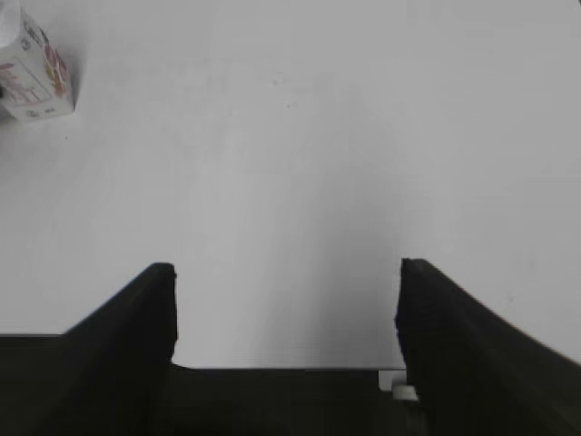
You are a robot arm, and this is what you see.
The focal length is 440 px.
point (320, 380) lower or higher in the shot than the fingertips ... lower
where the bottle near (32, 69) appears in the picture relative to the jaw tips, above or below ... above
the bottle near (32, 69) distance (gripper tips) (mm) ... 352
